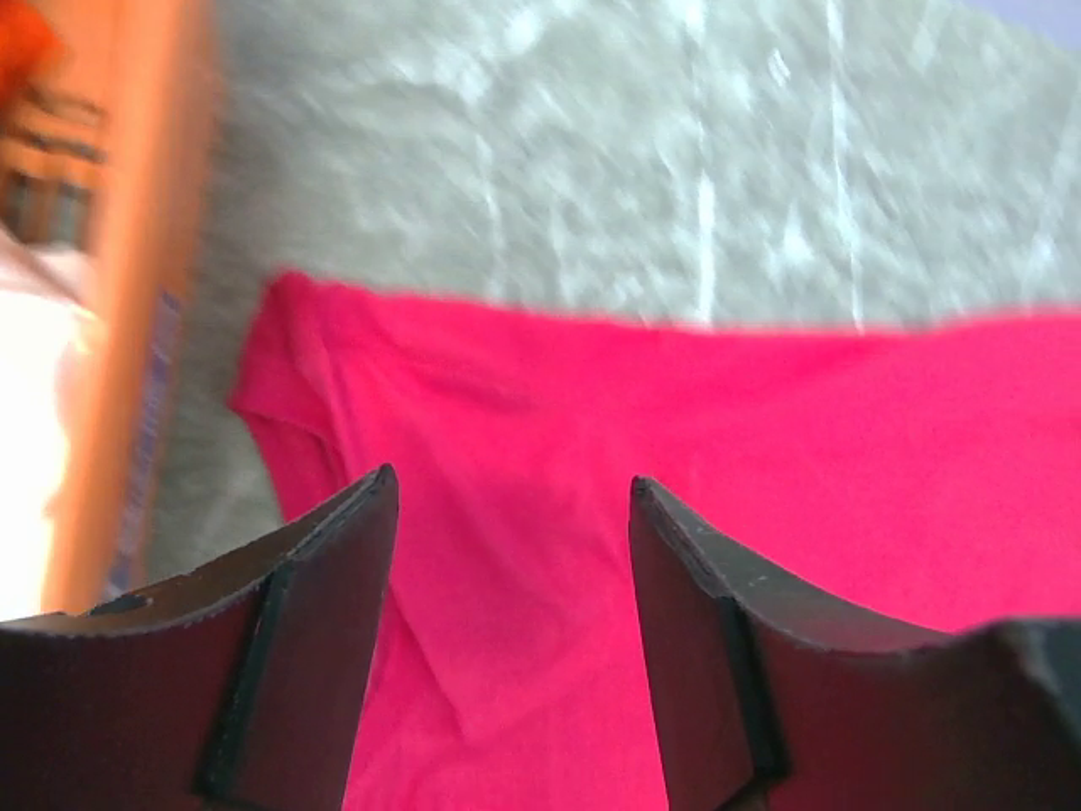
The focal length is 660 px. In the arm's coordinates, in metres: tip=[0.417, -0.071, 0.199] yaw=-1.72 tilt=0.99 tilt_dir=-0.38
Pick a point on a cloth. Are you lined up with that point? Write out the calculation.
Cloth: at (902, 468)
Where the gripper would land if lowered straight down: (405, 469)
Error right in the picture ≈ 0.311 m
Error up in the picture ≈ 0.001 m
Picture right, in the arm's axes = (cos(yaw), sin(yaw)) = (cos(-1.72), sin(-1.72)) = (-0.149, -0.989)
Picture up, in the arm's axes = (-sin(yaw), cos(yaw)) = (0.989, -0.149)
Move = error right × picture right + error up × picture up = 0.311 × (-0.149, -0.989) + 0.001 × (0.989, -0.149) = (-0.045, -0.308) m
Goal = tip + move = (0.417, -0.071) + (-0.045, -0.308) = (0.372, -0.379) m
Distance to move = √((-0.045)² + (-0.308)²) = 0.311 m
Lined up (within 0.02 m)? 0.311 ≥ 0.02, so no
